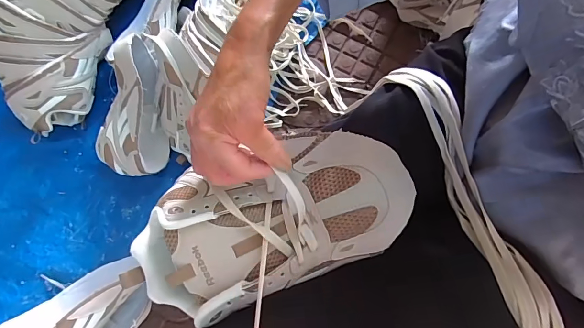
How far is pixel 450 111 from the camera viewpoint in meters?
0.359

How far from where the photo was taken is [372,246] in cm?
31.2

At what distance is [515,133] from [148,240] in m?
0.335

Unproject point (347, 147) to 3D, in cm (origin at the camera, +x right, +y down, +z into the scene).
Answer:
(4.7, -1.5, 31.1)

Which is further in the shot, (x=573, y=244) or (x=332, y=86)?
(x=332, y=86)

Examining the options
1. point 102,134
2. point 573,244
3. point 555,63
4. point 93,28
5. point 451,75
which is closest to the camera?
point 555,63

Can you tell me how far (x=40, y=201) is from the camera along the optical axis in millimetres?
671

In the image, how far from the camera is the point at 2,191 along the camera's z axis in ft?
2.205

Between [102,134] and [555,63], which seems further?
[102,134]

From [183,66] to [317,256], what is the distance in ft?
1.176

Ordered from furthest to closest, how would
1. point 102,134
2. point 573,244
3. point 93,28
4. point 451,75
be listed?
point 93,28, point 102,134, point 451,75, point 573,244

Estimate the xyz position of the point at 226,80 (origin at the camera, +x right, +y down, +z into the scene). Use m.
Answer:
(-0.046, -0.059, 0.249)

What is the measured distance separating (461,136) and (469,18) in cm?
34.3

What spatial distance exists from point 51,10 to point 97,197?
0.338 m

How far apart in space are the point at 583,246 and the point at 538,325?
76 mm

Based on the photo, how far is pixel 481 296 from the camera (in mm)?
299

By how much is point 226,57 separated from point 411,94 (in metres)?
0.204

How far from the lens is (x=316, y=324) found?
11.73 inches

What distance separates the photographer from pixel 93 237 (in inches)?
26.11

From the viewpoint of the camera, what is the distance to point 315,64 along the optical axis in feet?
2.497

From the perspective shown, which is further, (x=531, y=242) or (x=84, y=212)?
(x=84, y=212)

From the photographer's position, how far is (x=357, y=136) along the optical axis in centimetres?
31.2

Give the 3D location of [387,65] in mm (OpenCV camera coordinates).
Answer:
(205, -216, 788)
